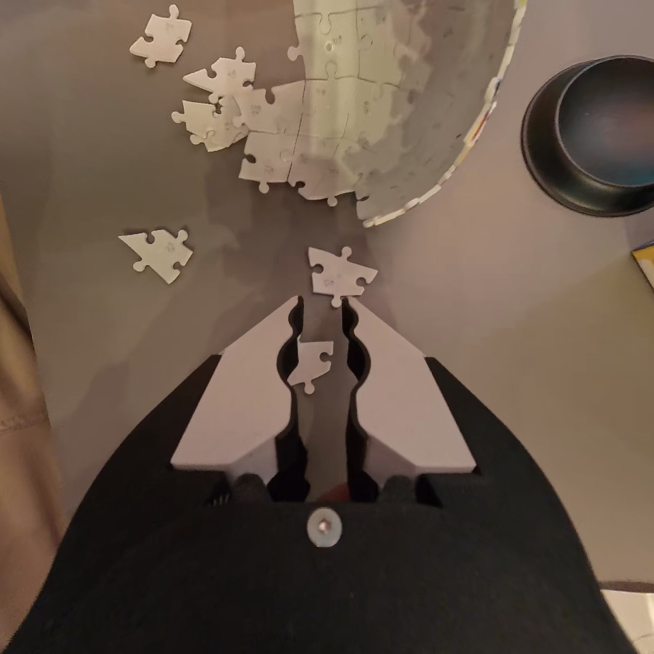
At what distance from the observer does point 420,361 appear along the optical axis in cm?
9.3

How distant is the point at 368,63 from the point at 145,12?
0.505ft

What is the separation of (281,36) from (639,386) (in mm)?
285

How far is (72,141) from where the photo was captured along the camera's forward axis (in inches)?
6.97

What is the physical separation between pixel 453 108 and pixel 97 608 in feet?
0.56

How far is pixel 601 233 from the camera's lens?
16.2 centimetres

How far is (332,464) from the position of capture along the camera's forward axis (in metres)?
0.16

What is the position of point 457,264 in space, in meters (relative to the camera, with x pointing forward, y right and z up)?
(0.165, 0.074, 0.035)

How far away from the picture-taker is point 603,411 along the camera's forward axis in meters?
0.16

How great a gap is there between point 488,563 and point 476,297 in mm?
142

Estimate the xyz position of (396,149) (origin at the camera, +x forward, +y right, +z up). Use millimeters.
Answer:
(149, 35, 91)

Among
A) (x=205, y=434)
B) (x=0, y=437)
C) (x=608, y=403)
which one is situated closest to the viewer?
(x=205, y=434)

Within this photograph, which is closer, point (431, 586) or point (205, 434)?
point (431, 586)

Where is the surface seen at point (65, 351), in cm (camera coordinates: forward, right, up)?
(16.8, -15.4, -1.5)

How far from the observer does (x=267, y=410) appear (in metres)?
0.07

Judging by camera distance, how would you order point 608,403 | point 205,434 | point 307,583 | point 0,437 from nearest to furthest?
point 307,583, point 205,434, point 608,403, point 0,437

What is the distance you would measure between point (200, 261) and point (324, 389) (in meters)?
0.10

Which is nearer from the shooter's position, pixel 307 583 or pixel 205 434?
pixel 307 583

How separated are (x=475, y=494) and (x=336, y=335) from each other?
112 mm

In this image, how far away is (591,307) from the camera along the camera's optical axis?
160 mm

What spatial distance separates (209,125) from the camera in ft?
0.56

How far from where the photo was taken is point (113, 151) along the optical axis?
0.578 feet

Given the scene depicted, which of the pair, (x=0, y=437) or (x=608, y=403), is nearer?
(x=608, y=403)
